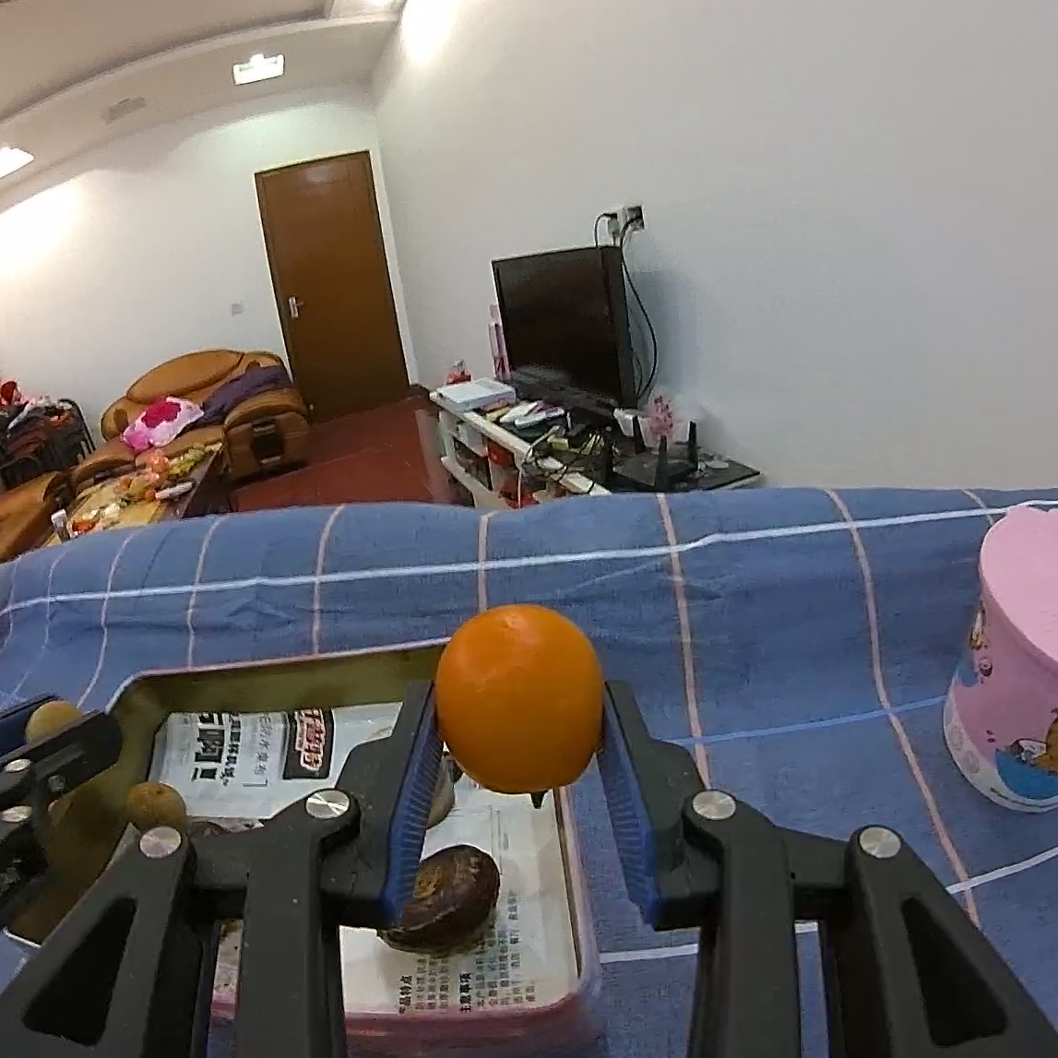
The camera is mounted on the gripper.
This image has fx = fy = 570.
<question>Would you say the orange at (519, 686) is wider than 5 cm?
Options: Yes | No</question>
<answer>No</answer>
<question>Which is it in the photo: is the blue checked cloth at (786, 632) up or down from the dark round fruit at (448, 915)?
Options: down | up</question>
<answer>up</answer>
<question>If the dark round fruit at (448, 915) marks the destination, how far should the orange at (519, 686) travel left/right, up/down and forward/back as the camera sees it?
Options: left: 1.9 cm, down: 7.8 cm and forward: 3.2 cm | left: 1.9 cm, up: 7.8 cm and forward: 3.2 cm</question>
<answer>left: 1.9 cm, down: 7.8 cm and forward: 3.2 cm</answer>
<question>Measured against the orange at (519, 686), does the blue checked cloth at (786, 632) sit left or right in the frame?
Options: right | left</question>
<answer>right</answer>
<question>In this wrist-camera image, is the blue checked cloth at (786, 632) closer to the camera than the dark round fruit at (448, 915) or farther from it?
Options: closer | farther</question>
<answer>farther</answer>
